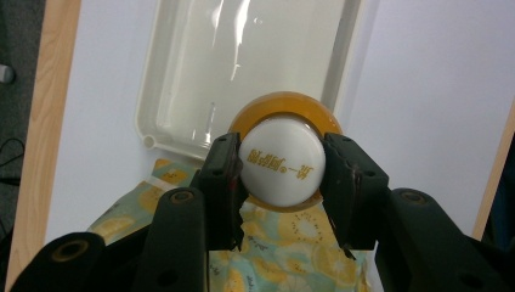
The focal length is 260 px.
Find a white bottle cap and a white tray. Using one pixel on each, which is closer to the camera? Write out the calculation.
White bottle cap: pixel (281, 149), depth: about 9.3 cm
White tray: pixel (241, 50), depth: about 29.4 cm
Depths: 9.3 < 29.4
Answer: white bottle cap
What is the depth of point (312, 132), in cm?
9.3
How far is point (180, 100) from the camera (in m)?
0.310
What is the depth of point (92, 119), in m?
0.333
